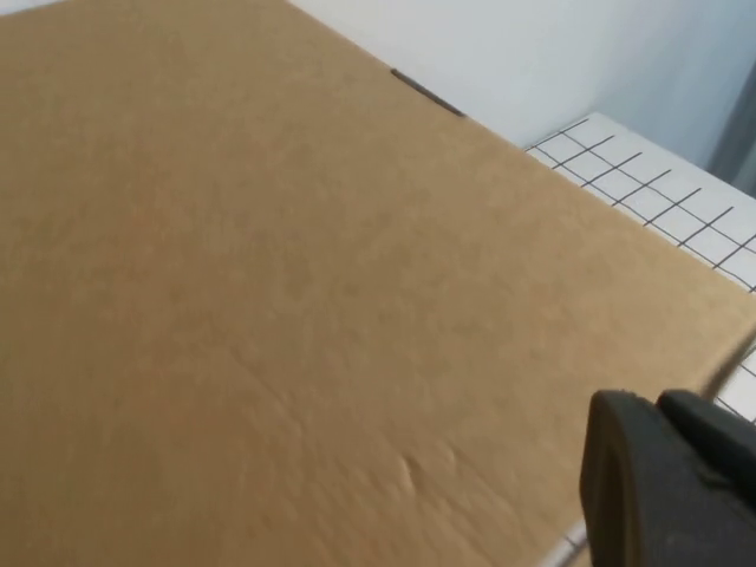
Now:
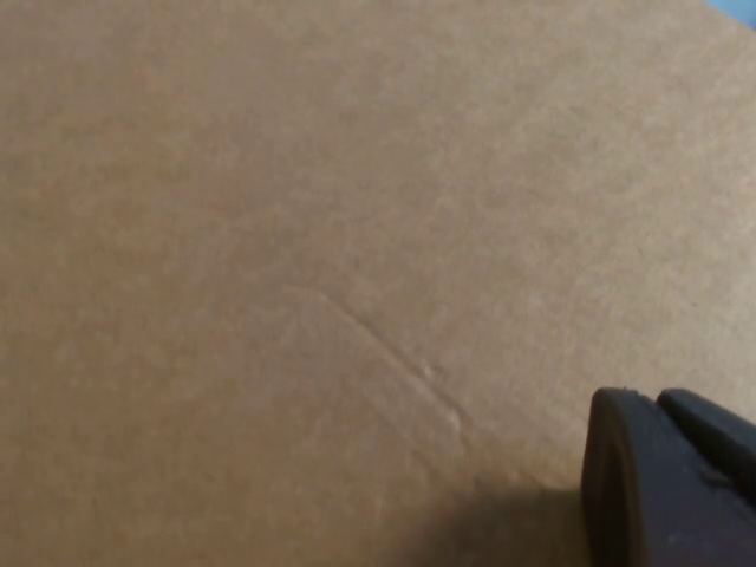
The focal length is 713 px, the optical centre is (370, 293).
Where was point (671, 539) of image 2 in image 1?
on the gripper
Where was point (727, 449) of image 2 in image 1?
on the gripper
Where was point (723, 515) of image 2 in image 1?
on the gripper
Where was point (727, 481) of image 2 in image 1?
on the gripper
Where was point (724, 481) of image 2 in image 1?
on the gripper
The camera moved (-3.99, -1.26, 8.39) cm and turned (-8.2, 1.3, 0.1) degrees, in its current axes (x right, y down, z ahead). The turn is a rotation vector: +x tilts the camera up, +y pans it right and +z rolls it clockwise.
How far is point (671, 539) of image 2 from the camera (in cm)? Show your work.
Same point in image 1: it moves with the camera, so can't triangulate
Depth by eye: about 7.5 cm
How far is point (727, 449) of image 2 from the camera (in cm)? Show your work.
Same point in image 1: it moves with the camera, so can't triangulate
Depth by eye: about 9.4 cm
